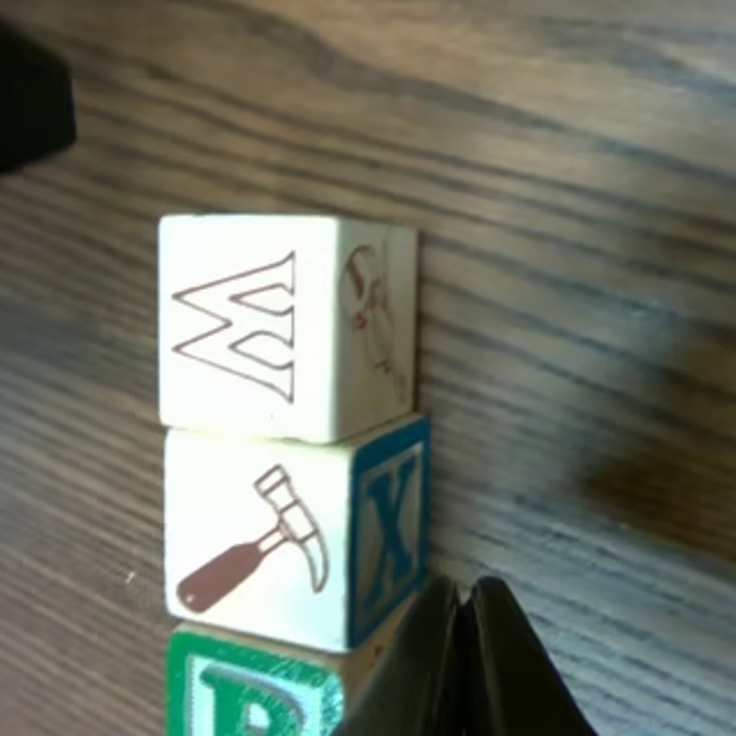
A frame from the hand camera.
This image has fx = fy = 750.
Q1. the depth at the pale block at 285,288 in inches? Digits only.
A1. 3.9

Q2. What's the pale block at 285,288's width in inches? Digits only.
A2. 1.5

